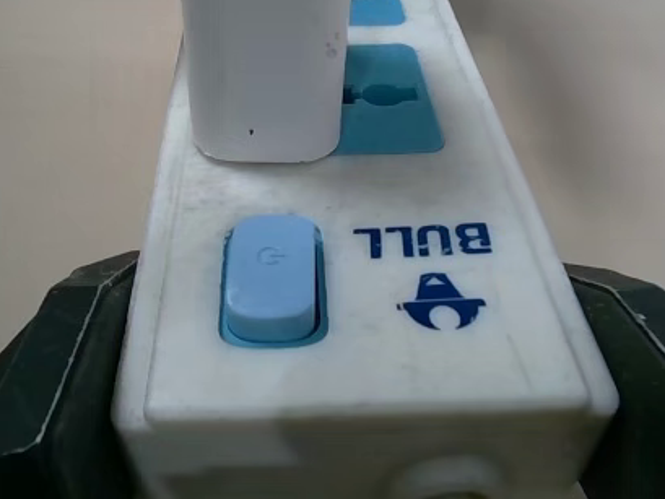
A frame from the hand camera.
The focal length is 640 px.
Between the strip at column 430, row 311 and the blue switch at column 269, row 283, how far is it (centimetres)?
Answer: 1.9 centimetres
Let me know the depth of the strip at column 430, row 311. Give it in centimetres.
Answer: 7.5 centimetres
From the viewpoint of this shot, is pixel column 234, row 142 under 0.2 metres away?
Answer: Yes
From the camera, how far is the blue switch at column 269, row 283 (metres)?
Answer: 0.072 metres
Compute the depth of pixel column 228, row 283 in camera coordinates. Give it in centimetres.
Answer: 7.2 centimetres
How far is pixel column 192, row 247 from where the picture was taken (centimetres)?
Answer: 8.0 centimetres
